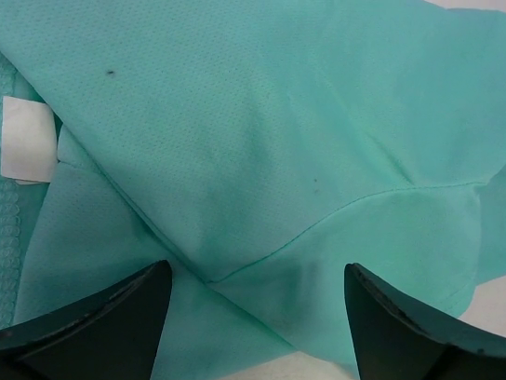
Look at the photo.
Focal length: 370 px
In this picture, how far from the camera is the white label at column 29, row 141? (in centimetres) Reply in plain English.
The white label at column 29, row 141 sits 12.6 centimetres from the camera.
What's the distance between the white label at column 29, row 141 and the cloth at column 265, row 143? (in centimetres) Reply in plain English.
The Euclidean distance from the white label at column 29, row 141 to the cloth at column 265, row 143 measures 9.3 centimetres.
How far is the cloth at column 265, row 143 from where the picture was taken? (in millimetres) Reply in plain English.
Looking through the camera, the cloth at column 265, row 143 is about 170 millimetres away.
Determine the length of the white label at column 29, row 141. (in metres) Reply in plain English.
The estimated length of the white label at column 29, row 141 is 0.028 metres.
